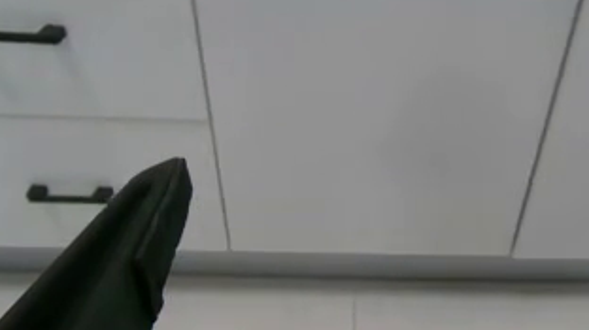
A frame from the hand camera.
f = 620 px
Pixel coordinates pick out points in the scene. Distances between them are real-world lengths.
1. What's the distance between the point at (208, 297) and the point at (410, 146)?
It comes to 391 mm.
2. Between the point at (410, 146) and the point at (495, 31), which is nearer the lens?
The point at (495, 31) is nearer.
3. Which is more close to camera, the point at (457, 159) or the point at (208, 297)?
The point at (457, 159) is the nearer one.
4. Can you measure the point at (414, 200) to the point at (457, 159)?
I'd say 80 mm.
5. How far away does the point at (44, 102) sit from the point where this was shot?
I'd estimate 746 mm.
